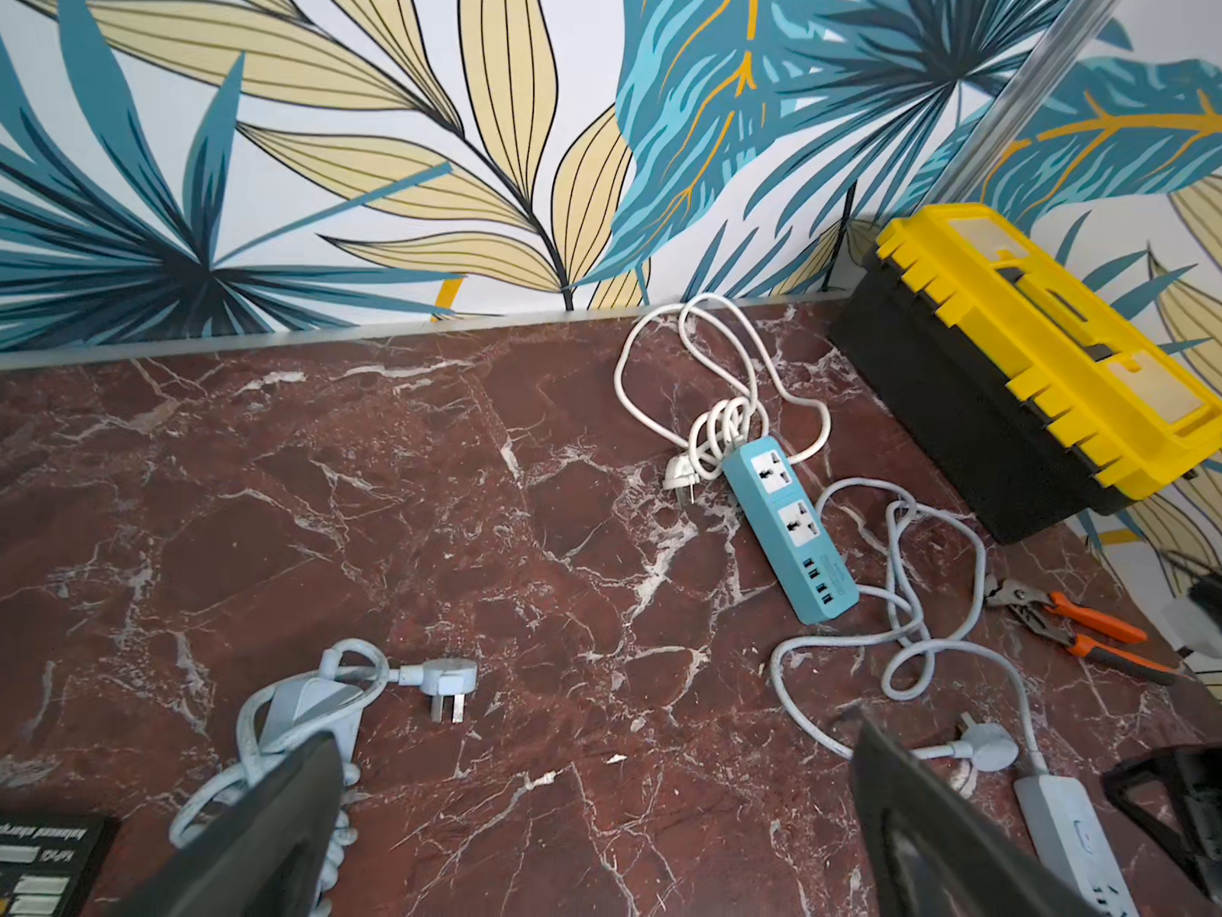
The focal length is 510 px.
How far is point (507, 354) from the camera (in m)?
0.55
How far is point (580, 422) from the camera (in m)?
0.52
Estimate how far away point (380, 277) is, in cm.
50.9
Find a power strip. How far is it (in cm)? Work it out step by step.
Pixel: (798, 545)
Edge pixels: (761, 545), (815, 517)
Size in pixels = sqrt((815 - 761)^2 + (545 - 517)^2) = 61 px
Actual size: about 5.4 cm
Depth = focal length * actual size / size in pixels = 510 * 5.4 / 61 = 45.1 cm
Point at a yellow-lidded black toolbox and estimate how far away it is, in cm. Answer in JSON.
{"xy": [1037, 396], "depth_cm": 50.3}
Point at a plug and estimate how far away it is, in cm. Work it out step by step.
Pixel: (441, 676)
Edge pixels: (435, 721), (438, 659)
Size in pixels = sqrt((438 - 435)^2 + (721 - 659)^2) = 62 px
Actual size: about 3.9 cm
Depth = focal length * actual size / size in pixels = 510 * 3.9 / 62 = 32.1 cm
